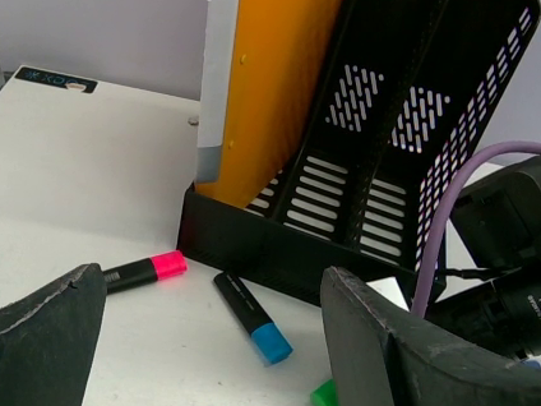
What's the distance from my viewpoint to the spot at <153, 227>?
~53.9 cm
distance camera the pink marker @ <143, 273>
~47.2 cm
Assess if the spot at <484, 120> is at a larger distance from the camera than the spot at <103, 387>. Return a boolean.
True
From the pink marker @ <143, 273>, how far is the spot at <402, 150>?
~37.7 cm
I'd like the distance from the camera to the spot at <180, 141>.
~65.6 cm
